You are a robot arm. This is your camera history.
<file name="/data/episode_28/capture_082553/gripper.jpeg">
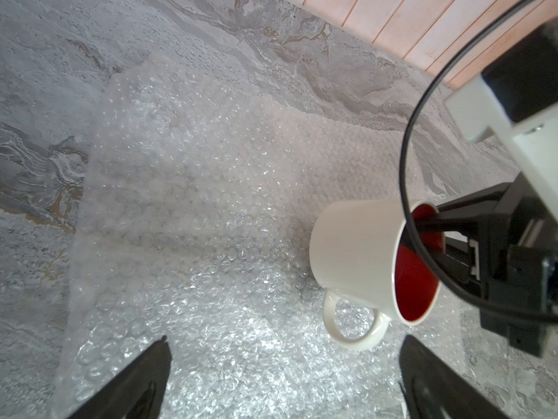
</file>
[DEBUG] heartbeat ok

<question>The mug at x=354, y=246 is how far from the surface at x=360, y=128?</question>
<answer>21.0 centimeters</answer>
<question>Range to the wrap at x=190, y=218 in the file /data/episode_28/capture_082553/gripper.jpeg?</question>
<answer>20.6 centimeters</answer>
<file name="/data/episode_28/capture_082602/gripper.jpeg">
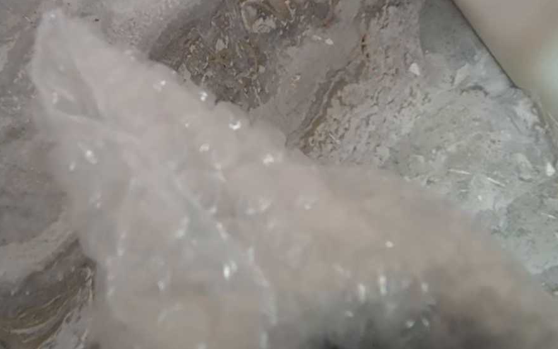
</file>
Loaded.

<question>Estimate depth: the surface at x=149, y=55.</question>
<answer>15.9 centimeters</answer>
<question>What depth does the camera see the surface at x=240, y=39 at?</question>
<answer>17.6 centimeters</answer>
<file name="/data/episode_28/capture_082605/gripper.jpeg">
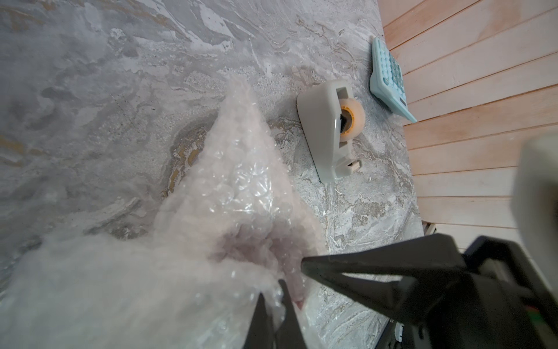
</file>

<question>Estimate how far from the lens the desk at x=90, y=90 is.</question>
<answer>13.6 centimeters</answer>
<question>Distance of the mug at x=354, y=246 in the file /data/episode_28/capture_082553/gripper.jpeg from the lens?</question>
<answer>16.4 centimeters</answer>
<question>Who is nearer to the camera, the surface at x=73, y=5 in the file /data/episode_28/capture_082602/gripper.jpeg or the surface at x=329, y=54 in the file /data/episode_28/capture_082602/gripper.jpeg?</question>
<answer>the surface at x=73, y=5 in the file /data/episode_28/capture_082602/gripper.jpeg</answer>
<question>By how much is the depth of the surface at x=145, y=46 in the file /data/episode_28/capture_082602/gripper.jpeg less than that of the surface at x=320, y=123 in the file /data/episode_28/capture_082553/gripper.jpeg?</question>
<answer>13.9 centimeters</answer>
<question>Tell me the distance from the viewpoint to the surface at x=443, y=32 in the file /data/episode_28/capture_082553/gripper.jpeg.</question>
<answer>40.0 centimeters</answer>
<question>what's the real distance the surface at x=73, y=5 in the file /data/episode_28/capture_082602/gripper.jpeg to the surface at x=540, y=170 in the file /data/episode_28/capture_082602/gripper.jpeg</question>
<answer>23.0 centimeters</answer>
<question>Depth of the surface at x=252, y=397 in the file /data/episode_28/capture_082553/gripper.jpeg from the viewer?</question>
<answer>18.5 centimeters</answer>
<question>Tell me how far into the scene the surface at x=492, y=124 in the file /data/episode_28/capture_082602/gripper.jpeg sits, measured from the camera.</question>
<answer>22.6 centimeters</answer>
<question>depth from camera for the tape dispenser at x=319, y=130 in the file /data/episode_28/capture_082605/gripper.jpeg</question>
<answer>24.0 centimeters</answer>
